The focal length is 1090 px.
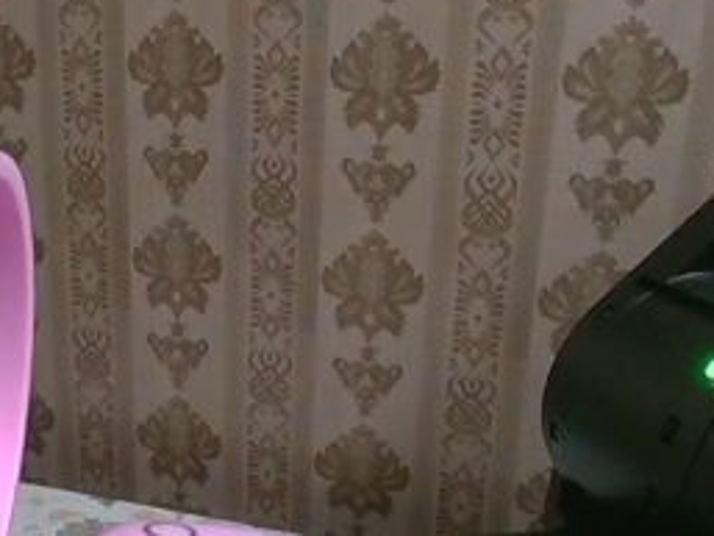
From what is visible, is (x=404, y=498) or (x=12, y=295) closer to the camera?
(x=12, y=295)

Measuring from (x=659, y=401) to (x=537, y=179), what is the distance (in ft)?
1.563

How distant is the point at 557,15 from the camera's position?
0.668 meters

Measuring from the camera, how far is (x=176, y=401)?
79.2cm

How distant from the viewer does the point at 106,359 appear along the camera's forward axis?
0.800 meters

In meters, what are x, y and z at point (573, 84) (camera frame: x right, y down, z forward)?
(0.123, -0.105, 0.673)

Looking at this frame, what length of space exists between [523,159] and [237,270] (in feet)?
0.669

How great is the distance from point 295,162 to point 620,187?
0.202 metres

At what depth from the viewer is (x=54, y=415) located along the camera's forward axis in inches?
32.48

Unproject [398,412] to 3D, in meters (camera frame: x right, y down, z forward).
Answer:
(0.027, 0.099, 0.747)

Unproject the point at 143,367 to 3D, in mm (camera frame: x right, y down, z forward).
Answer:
(-159, 74, 792)

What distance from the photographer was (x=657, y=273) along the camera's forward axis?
249 millimetres

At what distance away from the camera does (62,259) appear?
2.589ft

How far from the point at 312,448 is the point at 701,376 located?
0.571m

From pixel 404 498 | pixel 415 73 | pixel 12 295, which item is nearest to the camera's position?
pixel 12 295

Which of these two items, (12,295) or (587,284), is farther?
(587,284)

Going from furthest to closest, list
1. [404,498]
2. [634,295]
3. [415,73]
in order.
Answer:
[404,498], [415,73], [634,295]

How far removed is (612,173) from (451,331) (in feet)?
0.454

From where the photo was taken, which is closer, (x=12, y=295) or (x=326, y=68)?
(x=12, y=295)

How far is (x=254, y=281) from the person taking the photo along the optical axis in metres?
0.753

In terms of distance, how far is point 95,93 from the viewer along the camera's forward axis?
0.752m

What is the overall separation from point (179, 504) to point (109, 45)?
34.1 centimetres

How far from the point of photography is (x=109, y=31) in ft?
2.425
